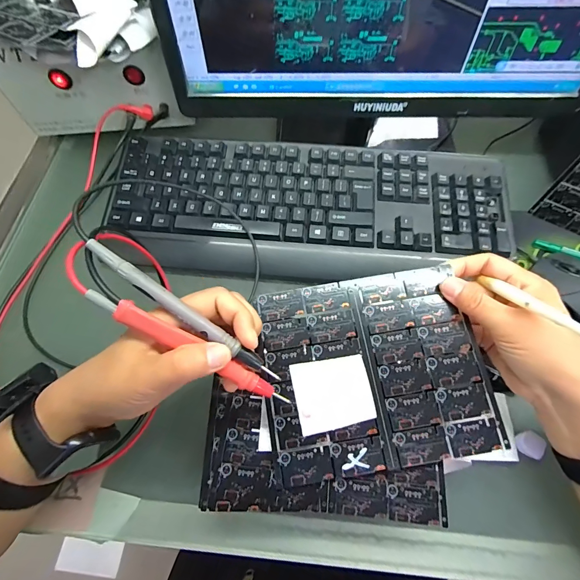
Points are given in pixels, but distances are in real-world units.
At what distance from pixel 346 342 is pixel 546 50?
0.34 metres

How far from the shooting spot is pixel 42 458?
0.683 ft

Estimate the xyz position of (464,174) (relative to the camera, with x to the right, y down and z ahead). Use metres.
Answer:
(0.193, -0.128, 0.366)

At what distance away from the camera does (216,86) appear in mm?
348

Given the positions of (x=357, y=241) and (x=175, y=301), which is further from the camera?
(x=357, y=241)

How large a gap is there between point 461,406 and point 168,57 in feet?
1.34

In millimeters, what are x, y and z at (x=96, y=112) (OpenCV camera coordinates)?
(-233, -213, 398)

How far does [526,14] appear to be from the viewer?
29.2cm

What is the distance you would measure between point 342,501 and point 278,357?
110 mm

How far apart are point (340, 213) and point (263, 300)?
5.59 inches

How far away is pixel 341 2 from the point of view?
28.9 centimetres

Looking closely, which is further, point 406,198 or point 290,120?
point 290,120

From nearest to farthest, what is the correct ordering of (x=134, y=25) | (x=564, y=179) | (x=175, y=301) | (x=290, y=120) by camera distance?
1. (x=175, y=301)
2. (x=134, y=25)
3. (x=564, y=179)
4. (x=290, y=120)

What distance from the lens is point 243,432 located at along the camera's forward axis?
0.828 feet

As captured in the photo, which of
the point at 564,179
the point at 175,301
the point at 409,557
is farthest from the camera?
the point at 564,179

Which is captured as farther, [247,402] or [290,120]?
[290,120]

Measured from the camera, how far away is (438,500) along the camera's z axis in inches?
9.30

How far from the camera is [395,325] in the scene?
263 mm

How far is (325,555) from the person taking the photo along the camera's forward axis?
26.5 cm

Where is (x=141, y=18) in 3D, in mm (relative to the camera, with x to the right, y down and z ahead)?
(-141, -258, 315)

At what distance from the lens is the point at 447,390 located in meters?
0.25

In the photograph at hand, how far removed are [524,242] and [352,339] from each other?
25.9 cm

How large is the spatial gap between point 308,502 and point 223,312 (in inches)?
5.86
